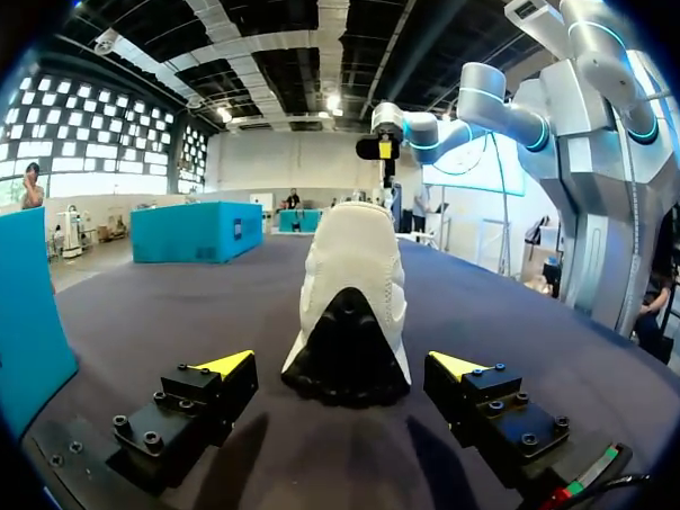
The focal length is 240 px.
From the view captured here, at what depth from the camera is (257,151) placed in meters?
6.558

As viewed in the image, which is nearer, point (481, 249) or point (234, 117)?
point (481, 249)

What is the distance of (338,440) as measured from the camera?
0.100 meters

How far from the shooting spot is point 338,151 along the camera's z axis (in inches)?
268.27

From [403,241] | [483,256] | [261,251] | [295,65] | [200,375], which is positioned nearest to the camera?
[200,375]

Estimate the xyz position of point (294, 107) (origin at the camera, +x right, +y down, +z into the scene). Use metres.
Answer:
(-1.338, -4.335, 5.936)

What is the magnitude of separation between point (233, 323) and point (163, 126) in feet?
24.567

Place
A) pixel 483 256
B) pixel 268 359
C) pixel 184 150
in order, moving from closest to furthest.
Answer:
1. pixel 268 359
2. pixel 483 256
3. pixel 184 150

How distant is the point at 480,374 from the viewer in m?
0.067

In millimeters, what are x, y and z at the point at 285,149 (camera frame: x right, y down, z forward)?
(-1665, -3243, 6648)

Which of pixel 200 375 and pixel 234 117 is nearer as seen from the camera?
pixel 200 375

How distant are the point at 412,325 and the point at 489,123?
53.8cm

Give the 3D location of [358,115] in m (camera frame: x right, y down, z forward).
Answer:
(0.559, -4.337, 6.469)

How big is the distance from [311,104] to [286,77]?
1303mm

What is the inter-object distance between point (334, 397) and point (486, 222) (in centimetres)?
365.8

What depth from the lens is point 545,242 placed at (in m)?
2.123

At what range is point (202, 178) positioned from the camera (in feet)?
21.103

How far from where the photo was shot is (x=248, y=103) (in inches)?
211.96

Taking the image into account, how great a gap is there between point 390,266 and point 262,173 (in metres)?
7.386

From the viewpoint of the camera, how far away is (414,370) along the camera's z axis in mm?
164

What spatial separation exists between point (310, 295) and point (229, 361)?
0.058 m

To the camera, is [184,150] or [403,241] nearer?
[403,241]

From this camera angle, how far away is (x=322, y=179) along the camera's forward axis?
22.501 feet
